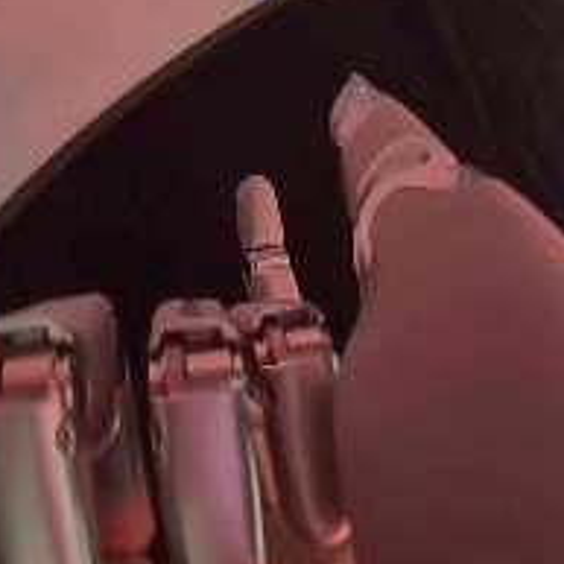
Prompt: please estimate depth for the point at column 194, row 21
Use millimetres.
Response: approximately 239 mm

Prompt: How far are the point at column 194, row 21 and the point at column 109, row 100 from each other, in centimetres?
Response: approximately 6.8 cm

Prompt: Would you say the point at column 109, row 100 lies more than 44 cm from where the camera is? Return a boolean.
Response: false

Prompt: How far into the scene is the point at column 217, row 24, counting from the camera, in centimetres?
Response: approximately 26.3 cm

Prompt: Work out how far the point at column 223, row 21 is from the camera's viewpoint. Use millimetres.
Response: approximately 267 mm

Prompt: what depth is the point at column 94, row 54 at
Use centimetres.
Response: approximately 18.7 cm

